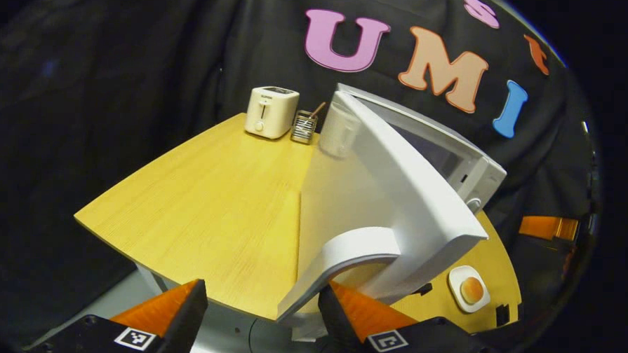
Which sits closer to the camera, the surface at x=401, y=279 or the surface at x=330, y=94, in this frame?

surface at x=401, y=279

How far into the scene is the surface at x=425, y=124, counting from the camera in centimetres? Number only.

36.0

So how far away from us is the surface at x=288, y=270 in this picture in centimetres? Number only.

29.6

